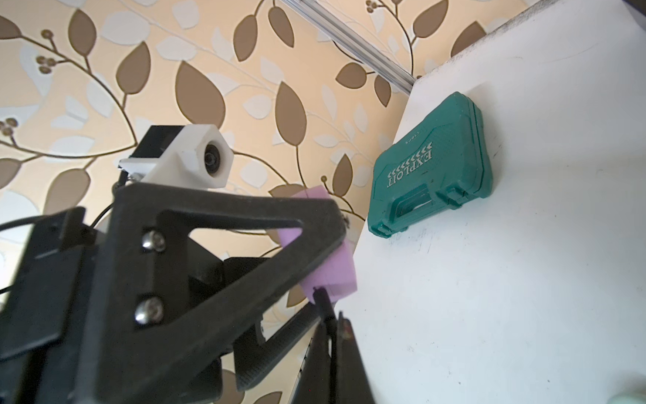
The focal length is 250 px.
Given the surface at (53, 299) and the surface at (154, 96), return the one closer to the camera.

the surface at (53, 299)

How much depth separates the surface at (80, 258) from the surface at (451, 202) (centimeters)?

29.4 cm

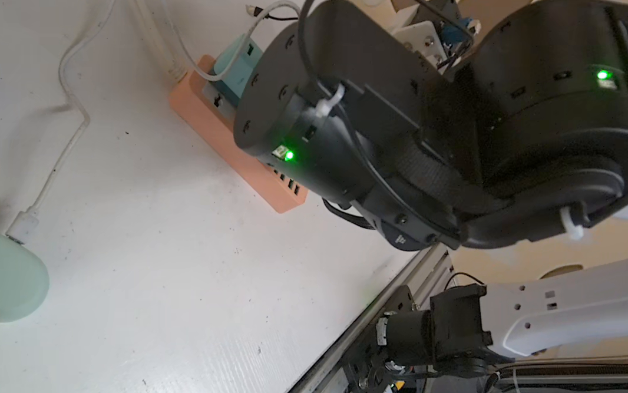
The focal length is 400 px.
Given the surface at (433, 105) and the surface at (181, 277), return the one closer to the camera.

the surface at (433, 105)

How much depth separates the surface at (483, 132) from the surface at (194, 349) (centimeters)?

11.4 cm

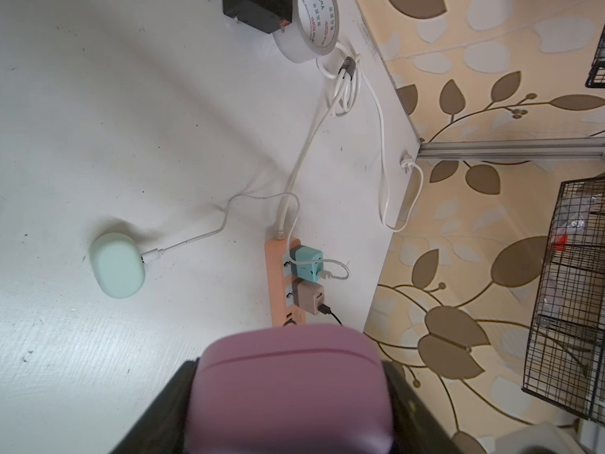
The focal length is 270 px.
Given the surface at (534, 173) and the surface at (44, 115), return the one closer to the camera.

the surface at (44, 115)

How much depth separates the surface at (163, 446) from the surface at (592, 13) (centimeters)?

35.2 cm

